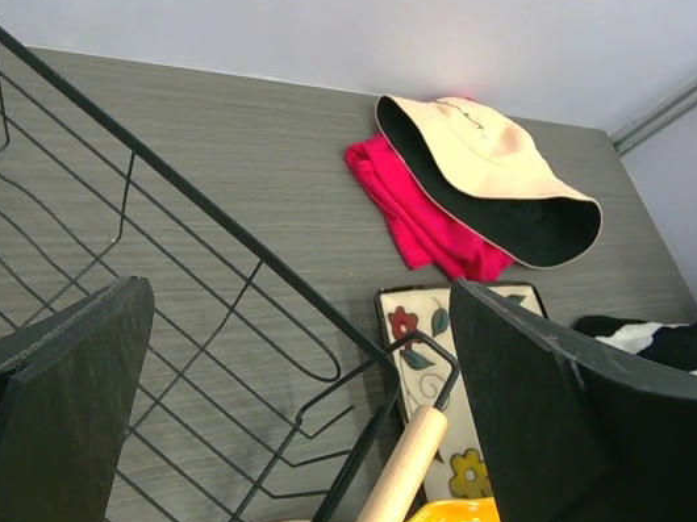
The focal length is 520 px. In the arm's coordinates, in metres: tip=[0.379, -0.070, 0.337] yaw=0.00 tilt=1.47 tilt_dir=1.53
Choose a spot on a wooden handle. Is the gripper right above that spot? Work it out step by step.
Wooden handle: at (393, 493)
Spot straight below the gripper: (157, 459)
Gap right in the picture ≈ 0.089 m
Gap up in the picture ≈ -0.040 m
Picture right, in the arm's axes = (cos(yaw), sin(yaw)) = (cos(0.00), sin(0.00)) = (1.000, 0.000)
Picture up, in the arm's axes = (-sin(yaw), cos(yaw)) = (0.000, 1.000)
Move = gap right · picture right + gap up · picture up = 0.089 · (1.000, 0.000) + (-0.040) · (0.000, 1.000) = (0.089, -0.040) m
New position = tip + move = (0.379, -0.070) + (0.089, -0.040) = (0.468, -0.110) m
Length of the move = √(0.089² + (-0.040)²) = 0.098 m
Lined up (within 0.02 m)? 0.098 ≥ 0.02, so no
